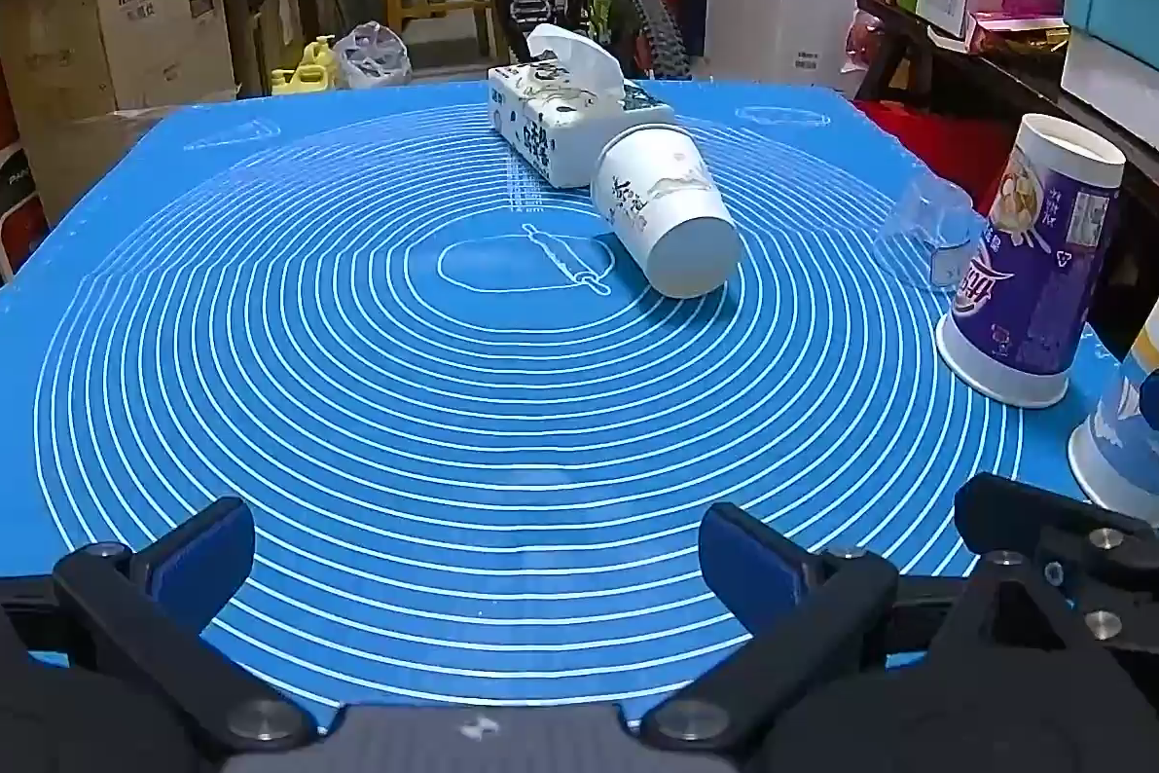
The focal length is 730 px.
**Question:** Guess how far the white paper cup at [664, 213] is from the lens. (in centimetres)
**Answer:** 33.7 centimetres

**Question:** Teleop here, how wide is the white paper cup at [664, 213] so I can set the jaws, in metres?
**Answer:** 0.057 metres

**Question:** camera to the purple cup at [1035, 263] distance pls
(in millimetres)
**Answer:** 251 millimetres

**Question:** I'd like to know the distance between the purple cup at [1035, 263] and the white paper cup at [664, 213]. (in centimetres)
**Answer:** 18.1 centimetres

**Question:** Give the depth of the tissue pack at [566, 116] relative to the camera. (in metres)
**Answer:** 0.445 metres

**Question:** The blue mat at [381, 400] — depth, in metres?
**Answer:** 0.311 metres

